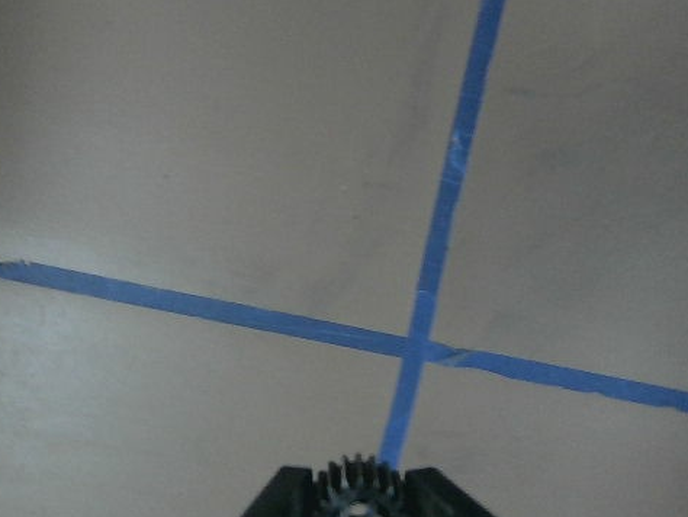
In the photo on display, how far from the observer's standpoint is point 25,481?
0.308 m

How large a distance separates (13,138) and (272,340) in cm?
14.2

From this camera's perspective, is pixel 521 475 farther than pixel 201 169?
Yes

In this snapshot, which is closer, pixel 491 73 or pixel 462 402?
pixel 491 73

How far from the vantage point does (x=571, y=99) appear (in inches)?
11.64

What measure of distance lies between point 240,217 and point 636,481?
8.88 inches

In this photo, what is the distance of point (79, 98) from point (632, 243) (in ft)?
0.820

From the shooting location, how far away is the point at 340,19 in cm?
28.2

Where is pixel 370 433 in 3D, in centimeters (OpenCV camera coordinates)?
(1.2, 8.1, 31.6)

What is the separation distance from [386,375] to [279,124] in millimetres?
123

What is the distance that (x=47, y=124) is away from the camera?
11.05 inches

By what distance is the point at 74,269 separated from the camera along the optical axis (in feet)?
0.959

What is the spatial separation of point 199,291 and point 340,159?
3.37 inches

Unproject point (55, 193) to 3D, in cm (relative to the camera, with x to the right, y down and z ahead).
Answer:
(-12.5, -2.8, 28.6)

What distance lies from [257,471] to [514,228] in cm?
16.2

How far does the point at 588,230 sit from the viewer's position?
30.6 cm

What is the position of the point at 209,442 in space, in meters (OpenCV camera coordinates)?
(-0.062, 0.085, 0.311)

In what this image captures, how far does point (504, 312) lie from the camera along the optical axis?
0.311m

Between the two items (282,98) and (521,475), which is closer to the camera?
(282,98)

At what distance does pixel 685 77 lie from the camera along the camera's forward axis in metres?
0.298

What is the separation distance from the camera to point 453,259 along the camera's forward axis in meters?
0.304
